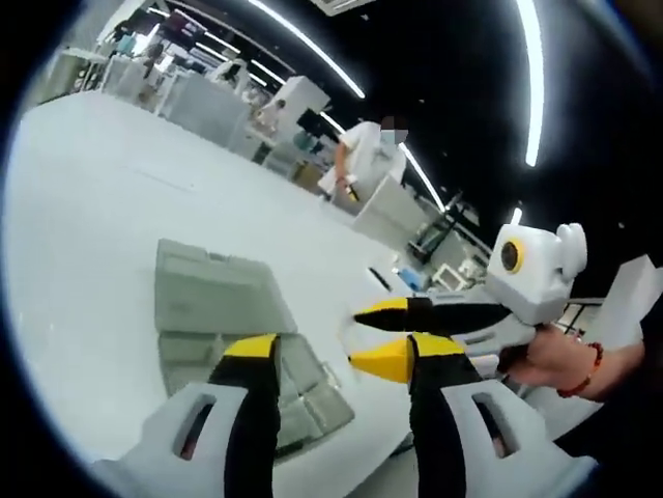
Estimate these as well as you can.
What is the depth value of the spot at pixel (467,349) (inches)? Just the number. 4.4
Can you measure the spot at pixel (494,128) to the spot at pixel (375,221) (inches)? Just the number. 106.9
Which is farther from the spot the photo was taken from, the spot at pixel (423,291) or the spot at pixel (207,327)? spot at pixel (423,291)
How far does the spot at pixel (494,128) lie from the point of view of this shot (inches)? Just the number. 90.6
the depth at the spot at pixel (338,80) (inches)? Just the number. 156.5
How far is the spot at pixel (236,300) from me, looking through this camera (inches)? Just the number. 9.1
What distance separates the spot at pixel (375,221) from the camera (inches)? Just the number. 51.2
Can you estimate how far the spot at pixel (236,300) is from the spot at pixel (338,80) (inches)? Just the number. 205.9
